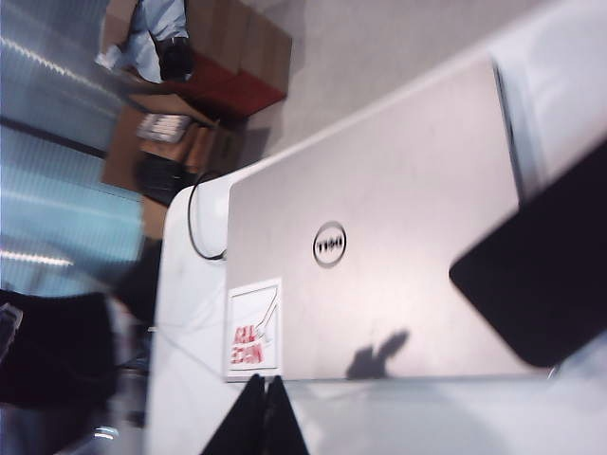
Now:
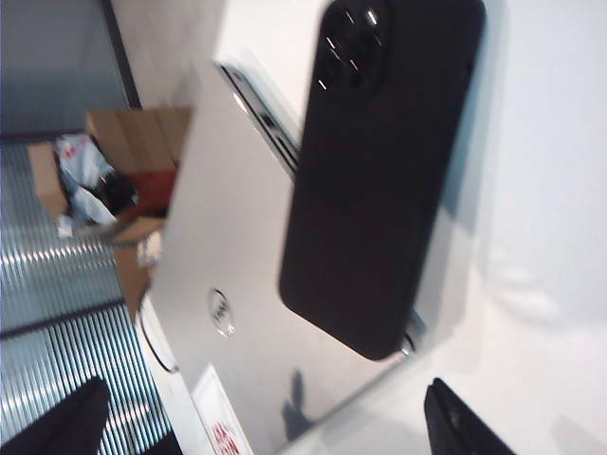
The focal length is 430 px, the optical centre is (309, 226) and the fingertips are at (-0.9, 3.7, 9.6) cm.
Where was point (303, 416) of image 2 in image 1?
[383, 367]
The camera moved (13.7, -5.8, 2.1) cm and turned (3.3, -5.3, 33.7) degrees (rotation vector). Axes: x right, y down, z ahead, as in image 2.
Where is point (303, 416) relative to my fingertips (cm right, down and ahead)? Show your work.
Same point in image 1: (383, 367)
Lens distortion: small
With the camera's turn undone = (383, 367) rotated by (-3.3, 5.3, -33.7) degrees = (501, 318)
Parallax in x = 501 - 303 = 198 px
Pixels from centre = 501 - 309 = 192 px
Depth = (focal length × move right - pixels from centre × move ahead) / parallax = (430 × 13.7 - 192 × 2.1) / 198 = (5891 - 403.2) / 198 = 5487.8 / 198 = 27.7 cm
Right of the camera = (x - centre x) × depth / focal length = (303 - 309) × 27.7 / 430 = -0.4 cm
Down from the camera = (y - centre y) × depth / focal length = (416 - 226) × 27.7 / 430 = 12.2 cm
Offset = (right, down, depth) - fingertips = (-0.4, 12.2, 27.7) - (-0.9, 3.7, 9.6) = (0.5, 8.5, 18.1) cm
Would the fingertips close on that exact spot? no
